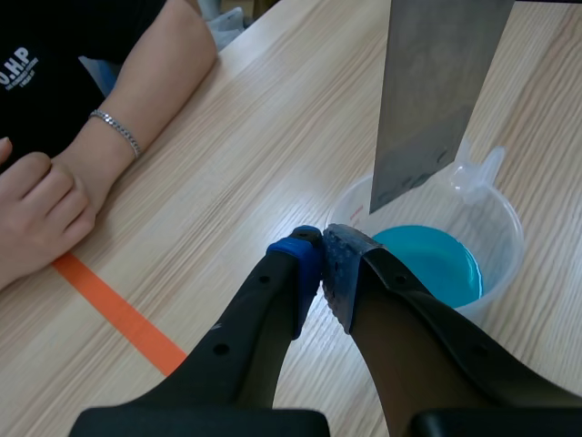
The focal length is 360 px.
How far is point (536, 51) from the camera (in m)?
0.361
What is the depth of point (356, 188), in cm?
20.5
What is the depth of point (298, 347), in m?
0.244
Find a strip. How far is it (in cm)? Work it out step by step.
Position in the image: (162, 352)
Endpoints: (109, 321), (127, 302)
Span in the image = √((127 - 109)² + (321 - 302)²) = 26 px
Physical span ≈ 2.0 cm
Depth = focal length × physical span / span in the image = 360 × 2.0 / 26 = 27.7 cm
